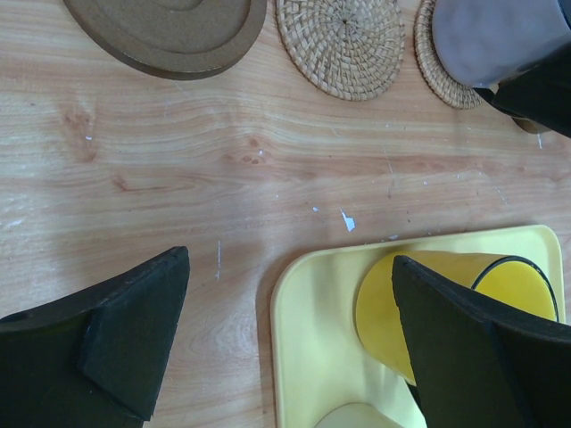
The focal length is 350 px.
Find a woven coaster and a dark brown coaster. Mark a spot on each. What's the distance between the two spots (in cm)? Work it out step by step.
Woven coaster: pixel (339, 39), depth ≈ 23.5 cm
Dark brown coaster: pixel (170, 31), depth ≈ 18.2 cm
Difference across the image ≈ 9.9 cm
Depth difference = 23.5 - 18.2 = 5.3 cm
Distance = √(difference across the image² + depth difference²) = √(9.9² + 5.3²) = 11.2 cm
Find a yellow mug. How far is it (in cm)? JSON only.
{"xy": [376, 310], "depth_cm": 21.7}
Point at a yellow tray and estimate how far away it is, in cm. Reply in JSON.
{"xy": [313, 356], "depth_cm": 22.2}
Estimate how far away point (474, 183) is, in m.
0.302
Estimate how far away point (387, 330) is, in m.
0.206
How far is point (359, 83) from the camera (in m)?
0.242
